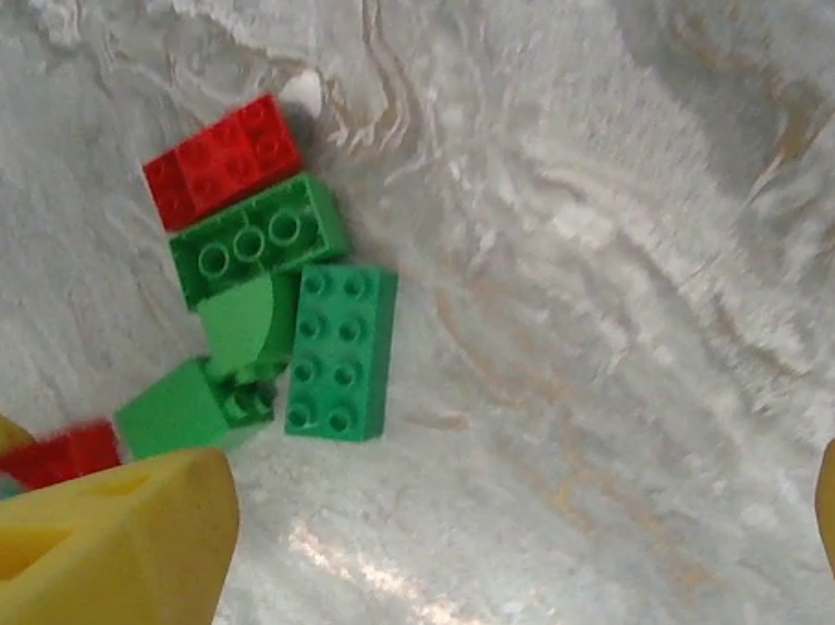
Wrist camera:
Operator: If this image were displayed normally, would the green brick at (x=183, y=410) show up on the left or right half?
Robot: Left.
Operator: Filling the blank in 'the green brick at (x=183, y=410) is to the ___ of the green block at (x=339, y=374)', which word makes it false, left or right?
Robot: Right.
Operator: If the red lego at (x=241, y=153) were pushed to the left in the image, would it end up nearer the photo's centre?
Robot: No.
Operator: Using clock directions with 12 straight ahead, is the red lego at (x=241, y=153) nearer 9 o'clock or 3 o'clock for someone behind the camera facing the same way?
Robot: 9 o'clock.
